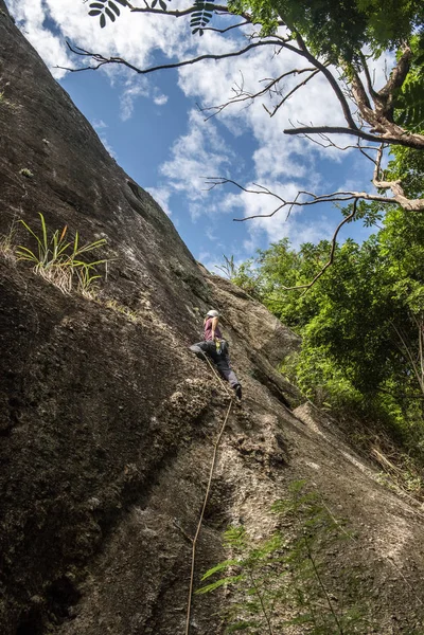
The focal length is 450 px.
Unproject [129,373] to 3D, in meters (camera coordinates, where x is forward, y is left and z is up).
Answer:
(3.58, 0.66, -0.44)

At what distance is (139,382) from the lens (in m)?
3.58

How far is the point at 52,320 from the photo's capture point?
3.34 metres

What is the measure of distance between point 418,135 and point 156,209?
8116mm

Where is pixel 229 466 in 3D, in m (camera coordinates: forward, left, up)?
(3.50, -0.14, -1.16)

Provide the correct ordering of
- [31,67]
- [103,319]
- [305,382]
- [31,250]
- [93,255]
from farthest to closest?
[305,382] → [31,67] → [93,255] → [31,250] → [103,319]

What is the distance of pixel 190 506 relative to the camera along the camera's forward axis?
3.01 m

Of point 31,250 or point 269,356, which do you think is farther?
point 269,356

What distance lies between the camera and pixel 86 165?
8.02 m

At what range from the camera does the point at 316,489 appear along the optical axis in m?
3.60

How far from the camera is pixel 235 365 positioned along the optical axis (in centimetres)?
685

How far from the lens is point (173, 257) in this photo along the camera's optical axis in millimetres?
8562

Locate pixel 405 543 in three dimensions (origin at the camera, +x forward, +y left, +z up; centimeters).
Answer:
(318, -137, -161)

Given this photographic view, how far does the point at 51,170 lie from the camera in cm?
669

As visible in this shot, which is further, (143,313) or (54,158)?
(54,158)

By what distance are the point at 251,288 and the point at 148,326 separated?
41.9 ft

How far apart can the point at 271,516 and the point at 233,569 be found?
1.56 ft

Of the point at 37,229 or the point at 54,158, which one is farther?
the point at 54,158

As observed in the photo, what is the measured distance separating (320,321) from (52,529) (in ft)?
30.0

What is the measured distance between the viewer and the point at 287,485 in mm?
3480

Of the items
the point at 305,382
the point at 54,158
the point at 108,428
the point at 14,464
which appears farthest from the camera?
the point at 305,382

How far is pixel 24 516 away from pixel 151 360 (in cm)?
186

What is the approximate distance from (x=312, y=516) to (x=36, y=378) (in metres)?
2.12
